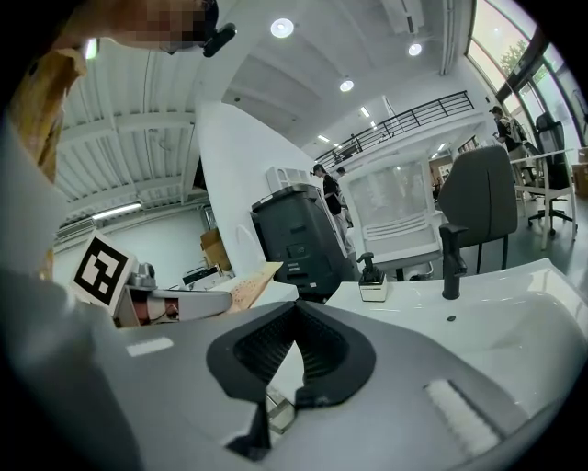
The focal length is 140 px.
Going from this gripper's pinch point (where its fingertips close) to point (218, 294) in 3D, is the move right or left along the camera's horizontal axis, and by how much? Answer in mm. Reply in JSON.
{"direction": "left", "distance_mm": 89}

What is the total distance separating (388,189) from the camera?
55.1 centimetres

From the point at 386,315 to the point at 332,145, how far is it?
259.58 inches

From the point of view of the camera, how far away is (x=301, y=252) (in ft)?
3.346

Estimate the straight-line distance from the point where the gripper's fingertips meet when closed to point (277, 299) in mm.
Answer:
445

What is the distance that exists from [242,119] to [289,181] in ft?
5.501

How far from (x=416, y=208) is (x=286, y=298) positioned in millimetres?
726

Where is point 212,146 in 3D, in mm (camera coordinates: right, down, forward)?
(-756, -789, 1028)

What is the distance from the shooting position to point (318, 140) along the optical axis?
17.314ft

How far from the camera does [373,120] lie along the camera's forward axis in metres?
3.978

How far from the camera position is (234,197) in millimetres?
1106

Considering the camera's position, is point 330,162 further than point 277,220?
Yes

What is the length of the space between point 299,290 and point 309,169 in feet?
10.786

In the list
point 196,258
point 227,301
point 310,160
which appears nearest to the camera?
point 227,301

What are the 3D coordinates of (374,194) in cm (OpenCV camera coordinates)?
(37.0, -18.4, 59.0)

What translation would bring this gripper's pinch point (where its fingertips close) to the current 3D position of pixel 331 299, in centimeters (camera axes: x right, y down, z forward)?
(12.3, 16.4, 31.7)

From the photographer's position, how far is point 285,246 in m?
1.081

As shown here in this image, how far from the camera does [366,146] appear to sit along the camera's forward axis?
14.801 feet

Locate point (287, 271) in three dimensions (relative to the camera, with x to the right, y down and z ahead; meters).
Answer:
(-0.072, 0.314, 1.111)

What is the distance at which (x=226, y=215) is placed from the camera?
3.461 feet

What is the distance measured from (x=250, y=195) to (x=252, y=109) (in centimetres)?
401.7

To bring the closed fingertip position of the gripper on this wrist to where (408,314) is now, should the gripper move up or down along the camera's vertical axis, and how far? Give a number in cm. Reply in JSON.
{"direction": "down", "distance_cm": 13.4}

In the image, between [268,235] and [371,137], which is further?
[371,137]

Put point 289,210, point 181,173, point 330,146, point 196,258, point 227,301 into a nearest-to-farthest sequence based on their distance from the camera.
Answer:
point 227,301 → point 289,210 → point 181,173 → point 196,258 → point 330,146

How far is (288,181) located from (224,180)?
5.345 ft

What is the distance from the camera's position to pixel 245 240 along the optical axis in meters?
1.095

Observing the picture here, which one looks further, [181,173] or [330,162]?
[330,162]
